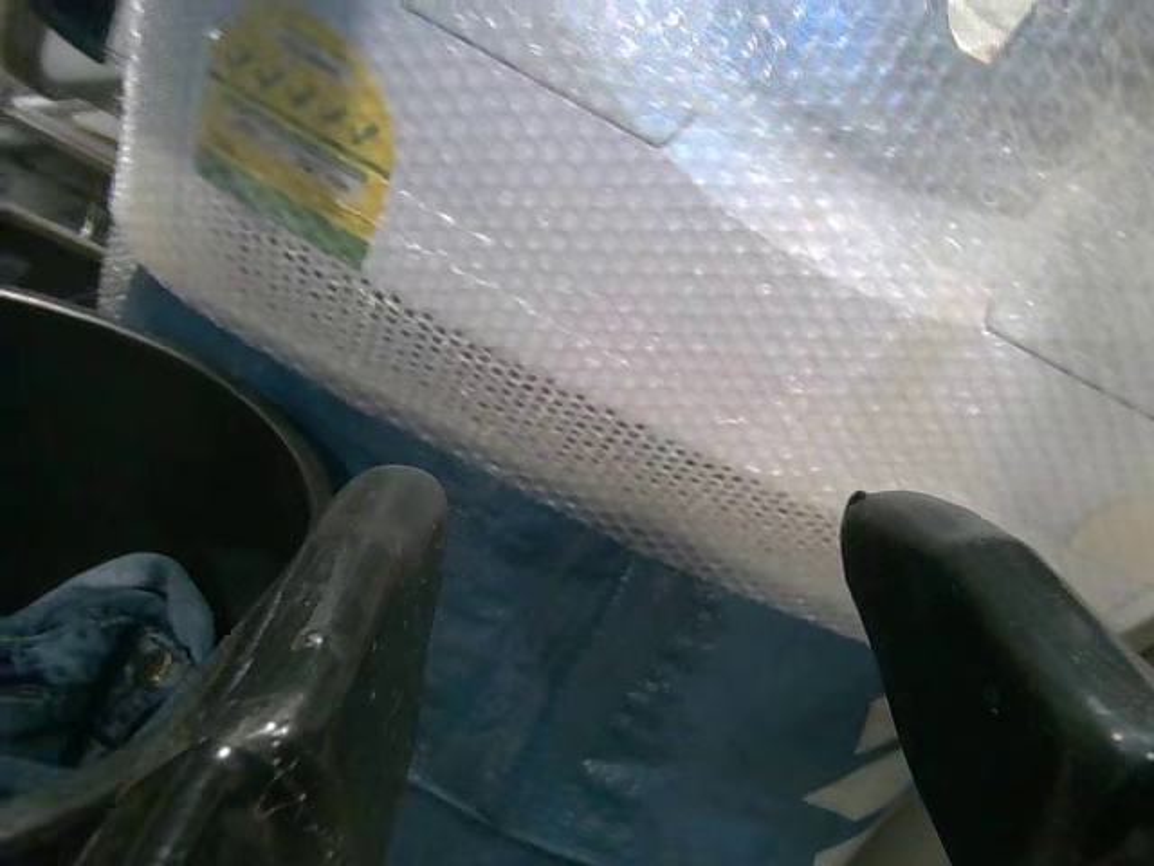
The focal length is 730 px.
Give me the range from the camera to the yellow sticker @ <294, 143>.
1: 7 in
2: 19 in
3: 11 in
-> 3
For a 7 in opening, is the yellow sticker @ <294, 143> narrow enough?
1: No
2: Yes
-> 2
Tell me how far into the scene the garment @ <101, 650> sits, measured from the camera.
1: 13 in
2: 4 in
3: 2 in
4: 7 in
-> 1
